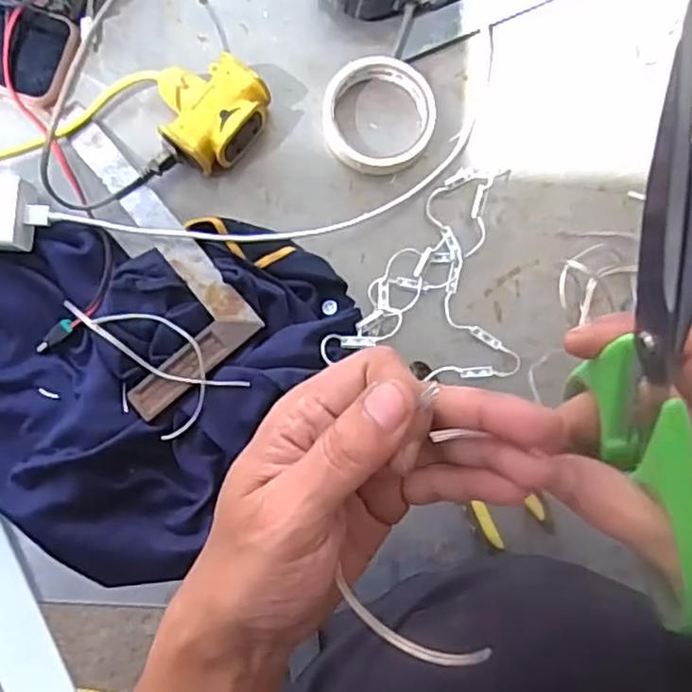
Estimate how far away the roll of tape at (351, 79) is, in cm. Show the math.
Opposite edges: (379, 55), (379, 176)
Real span: about 10.0 cm
Apparent span = 176 - 55 = 121 px
Focal length: about 690 px
Distance = focal length * real span / apparent span = 690 * 10.0 / 121 = 57.0 cm
